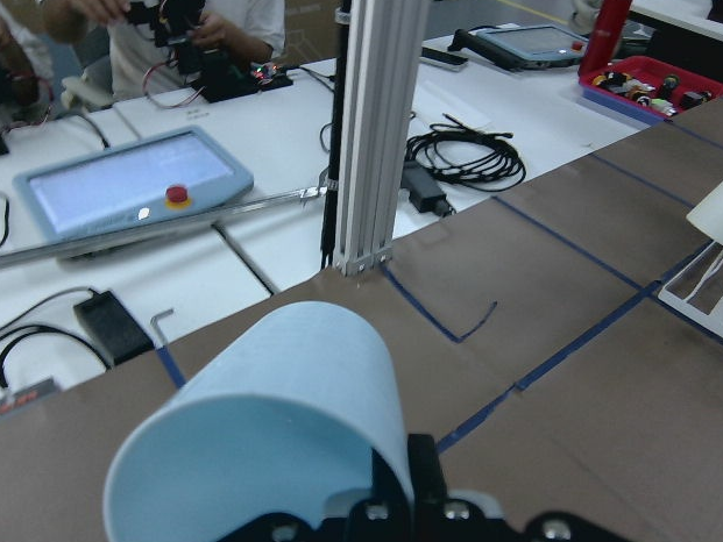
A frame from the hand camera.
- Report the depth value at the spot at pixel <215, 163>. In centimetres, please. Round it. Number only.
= 86
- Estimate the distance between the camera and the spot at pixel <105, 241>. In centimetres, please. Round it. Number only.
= 68
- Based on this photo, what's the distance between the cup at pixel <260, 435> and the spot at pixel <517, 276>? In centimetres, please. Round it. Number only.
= 51
